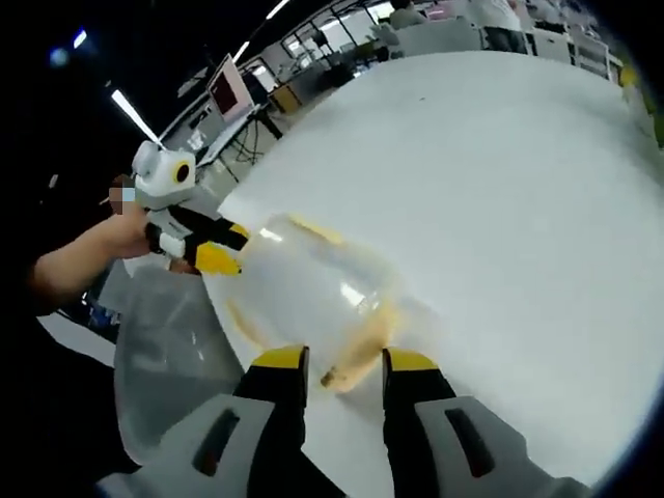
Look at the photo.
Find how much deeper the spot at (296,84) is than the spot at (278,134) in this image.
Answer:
2694 mm
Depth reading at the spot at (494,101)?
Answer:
264 mm
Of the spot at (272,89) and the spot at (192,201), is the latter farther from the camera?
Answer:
Nope
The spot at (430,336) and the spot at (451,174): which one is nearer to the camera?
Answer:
The spot at (430,336)
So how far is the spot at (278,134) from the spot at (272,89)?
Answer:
4830 mm
